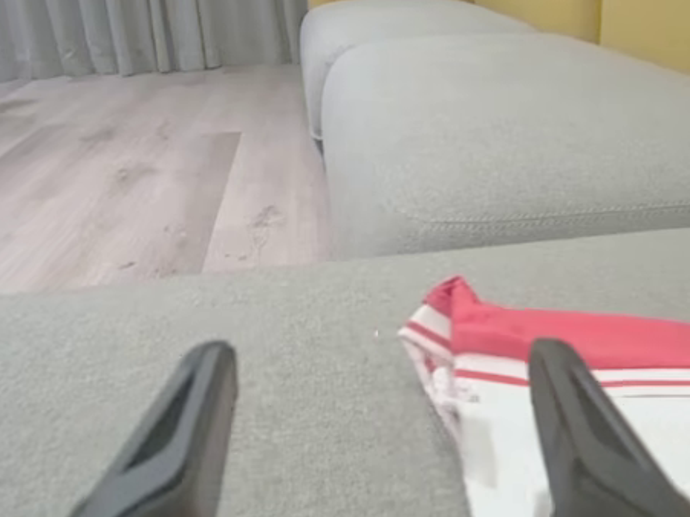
What is the depth value of the surface at (201, 242)? Answer in a sentence.
The surface at (201, 242) is at a depth of 1.55 meters.
What's the camera's distance to the surface at (456, 205)? Answer in a sentence.
The distance from the camera to the surface at (456, 205) comes out to 0.66 meters.
If you measured from the camera, would the surface at (184, 83) or the surface at (192, 103) be closer? Answer in a sentence.
Measured from the camera, the closer of the surface at (184, 83) and the surface at (192, 103) is the surface at (192, 103).
